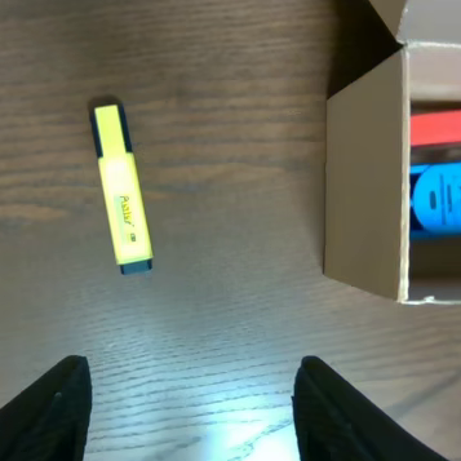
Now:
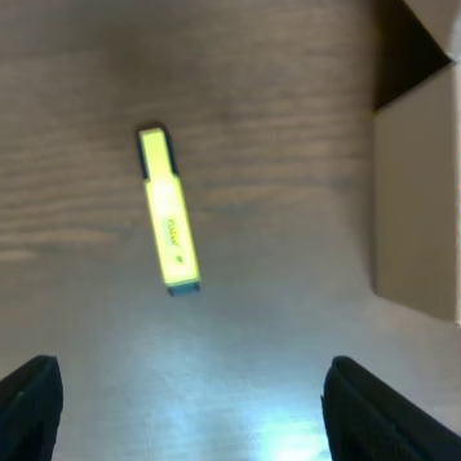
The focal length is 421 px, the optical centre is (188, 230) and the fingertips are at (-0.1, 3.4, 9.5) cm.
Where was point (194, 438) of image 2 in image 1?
[145, 416]
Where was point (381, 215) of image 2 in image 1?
[331, 197]
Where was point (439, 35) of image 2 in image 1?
[389, 18]
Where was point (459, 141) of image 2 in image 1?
[405, 126]
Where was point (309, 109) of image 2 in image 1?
[265, 89]
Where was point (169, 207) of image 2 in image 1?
[122, 184]
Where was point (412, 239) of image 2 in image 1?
[358, 220]
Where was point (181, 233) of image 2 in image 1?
[134, 211]
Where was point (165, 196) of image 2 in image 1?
[119, 174]
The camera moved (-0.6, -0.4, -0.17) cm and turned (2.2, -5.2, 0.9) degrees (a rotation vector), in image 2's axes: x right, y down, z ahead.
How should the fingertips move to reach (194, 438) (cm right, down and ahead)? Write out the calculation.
Same point in image 1: (145, 416)
Lens distortion: small
Corrected for the turn = (145, 416) rotated by (-2.2, 5.2, -0.9) degrees = (186, 435)
Shift in x = 186 − 194 = -8 px, too small to triangulate
Depth ≈ 30.9 cm
Right of the camera = (x − centre x) × depth / focal length = (194 − 188) × 30.9 / 421 = 0.4 cm
Down from the camera = (y − centre y) × depth / focal length = (438 − 230) × 30.9 / 421 = 15.3 cm
From the fingertips = (right, down, depth) − fingertips = (0.4, 15.3, 30.9) − (-0.1, 3.4, 9.5) = (0.5, 11.9, 21.4) cm
Between the fingers? no
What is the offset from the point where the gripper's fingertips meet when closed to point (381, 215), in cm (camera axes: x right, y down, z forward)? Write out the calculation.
Same point in image 1: (331, 197)
Lens distortion: small
Corrected for the turn = (331, 197) rotated by (-2.2, 5.2, -0.9) degrees = (374, 210)
Shift in x = 374 − 381 = -7 px, too small to triangulate
Depth ≈ 30.2 cm
Right of the camera ≈ 14.0 cm
Down from the camera ≈ -1.1 cm
From the fingertips = (right, down, depth) − fingertips = (14.0, -1.1, 30.2) − (-0.1, 3.4, 9.5) = (14.1, -4.5, 20.7) cm
Between the fingers? no
